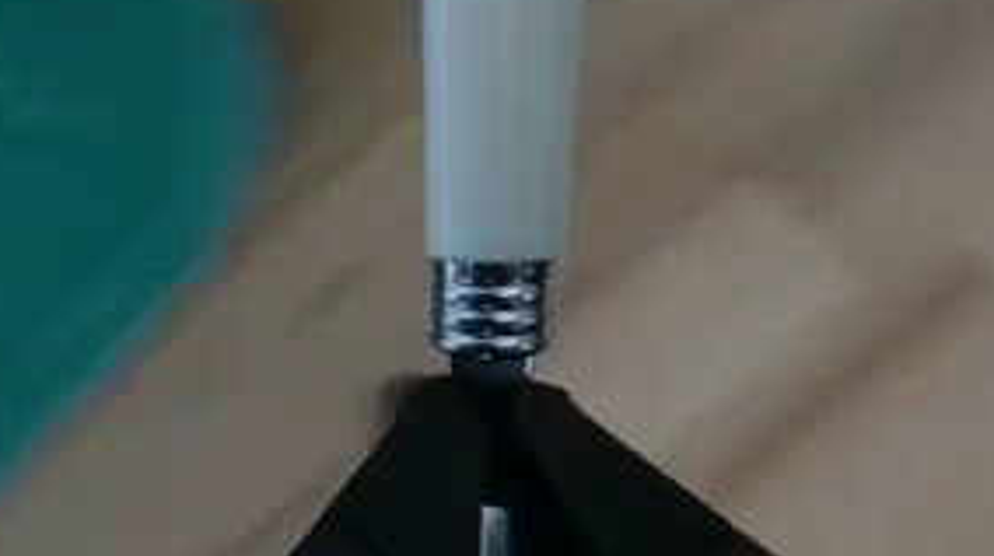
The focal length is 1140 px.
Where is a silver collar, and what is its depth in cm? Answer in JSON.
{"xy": [481, 312], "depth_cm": 10.4}
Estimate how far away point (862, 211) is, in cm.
28.5
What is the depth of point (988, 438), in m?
0.289
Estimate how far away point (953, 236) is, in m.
0.283
